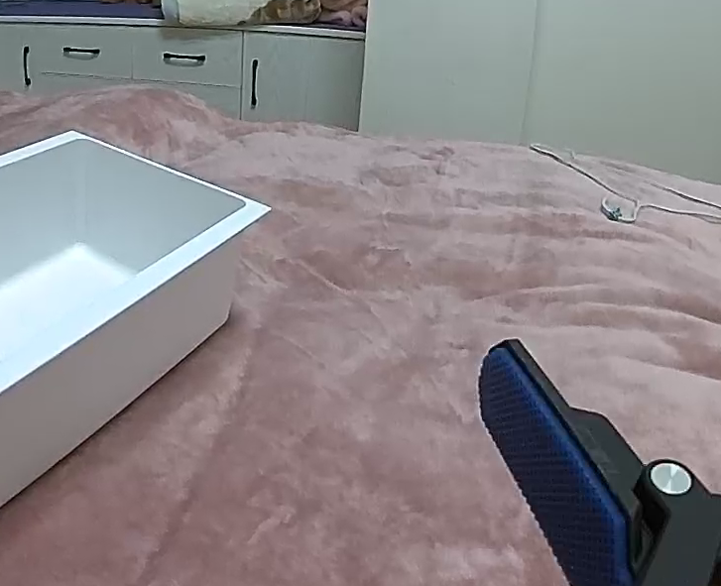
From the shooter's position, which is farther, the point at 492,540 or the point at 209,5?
the point at 209,5

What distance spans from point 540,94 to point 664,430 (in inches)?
43.45

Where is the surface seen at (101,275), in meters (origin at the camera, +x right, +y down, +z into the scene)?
(-0.203, -0.010, 0.452)

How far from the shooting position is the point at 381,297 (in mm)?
503

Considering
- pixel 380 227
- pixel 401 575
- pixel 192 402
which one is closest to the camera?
pixel 401 575

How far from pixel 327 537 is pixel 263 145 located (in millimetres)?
571

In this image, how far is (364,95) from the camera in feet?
4.392

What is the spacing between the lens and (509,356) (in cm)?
11.4

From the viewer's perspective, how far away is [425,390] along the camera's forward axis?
41.5 centimetres

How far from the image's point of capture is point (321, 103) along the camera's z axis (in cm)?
166.3

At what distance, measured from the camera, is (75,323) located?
25.6 cm

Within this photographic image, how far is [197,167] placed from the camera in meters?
0.664

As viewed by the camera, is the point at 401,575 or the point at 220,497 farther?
the point at 220,497

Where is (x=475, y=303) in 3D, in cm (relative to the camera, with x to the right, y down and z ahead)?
(9.8, 1.1, 51.5)

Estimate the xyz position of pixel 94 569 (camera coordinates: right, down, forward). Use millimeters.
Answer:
(-118, 140, 254)

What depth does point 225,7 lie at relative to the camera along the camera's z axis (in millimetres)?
1514

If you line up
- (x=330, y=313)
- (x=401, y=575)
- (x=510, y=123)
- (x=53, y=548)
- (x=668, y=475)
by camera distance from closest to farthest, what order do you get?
(x=668, y=475), (x=53, y=548), (x=401, y=575), (x=330, y=313), (x=510, y=123)

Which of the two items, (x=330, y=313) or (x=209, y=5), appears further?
(x=209, y=5)

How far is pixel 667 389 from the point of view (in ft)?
1.399

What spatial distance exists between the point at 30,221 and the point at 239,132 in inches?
17.38

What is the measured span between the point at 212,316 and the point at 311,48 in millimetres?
1360

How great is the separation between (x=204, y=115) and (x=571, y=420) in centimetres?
79.9

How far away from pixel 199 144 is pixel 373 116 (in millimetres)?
703
